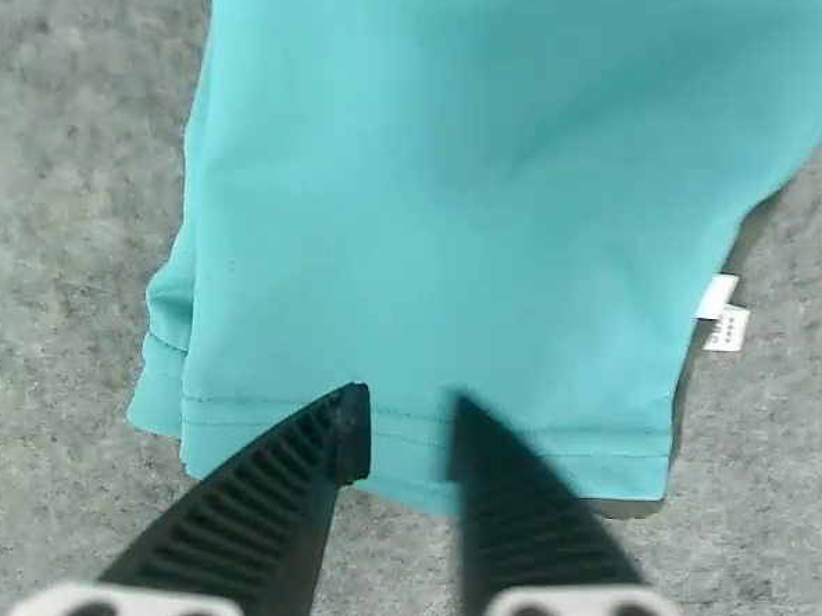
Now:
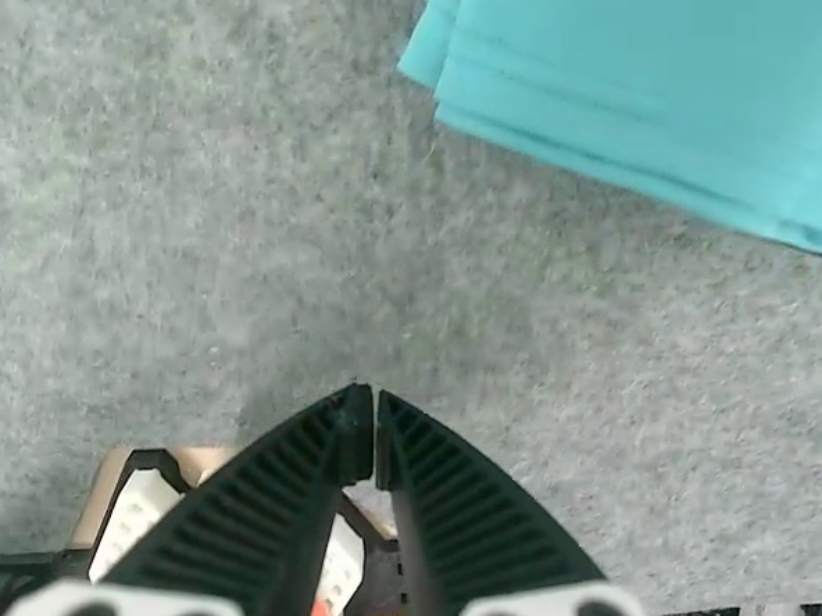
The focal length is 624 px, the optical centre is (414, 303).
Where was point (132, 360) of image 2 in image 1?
out of view
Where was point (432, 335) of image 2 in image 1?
hidden
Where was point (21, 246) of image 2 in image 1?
out of view
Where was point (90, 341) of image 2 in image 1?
out of view
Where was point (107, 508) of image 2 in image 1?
out of view
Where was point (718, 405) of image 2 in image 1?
out of view
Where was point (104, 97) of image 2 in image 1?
out of view
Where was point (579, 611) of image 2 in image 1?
on the gripper
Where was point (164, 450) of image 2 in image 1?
out of view
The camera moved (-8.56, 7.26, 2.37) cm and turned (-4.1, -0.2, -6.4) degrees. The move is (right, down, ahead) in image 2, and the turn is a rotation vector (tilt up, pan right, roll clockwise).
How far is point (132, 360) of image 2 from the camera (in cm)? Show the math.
In image 1: out of view, so can't triangulate
Depth ≈ 23.1 cm
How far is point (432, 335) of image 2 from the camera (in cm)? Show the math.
In image 1: hidden, so can't triangulate
Depth ≈ 22.6 cm
